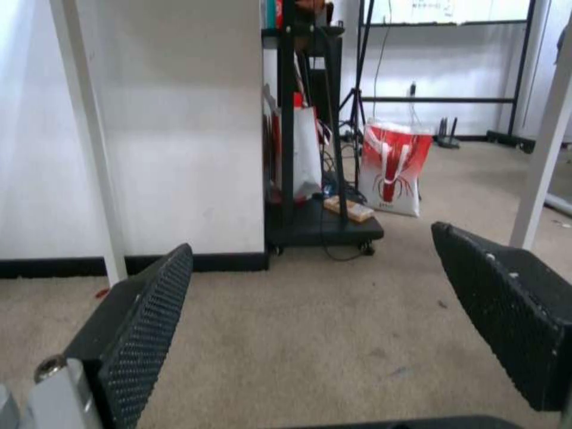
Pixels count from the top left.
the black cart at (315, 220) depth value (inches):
42.0
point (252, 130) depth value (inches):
32.4
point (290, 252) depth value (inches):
41.0
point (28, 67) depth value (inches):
29.2
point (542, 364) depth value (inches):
2.9
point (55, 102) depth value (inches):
30.3
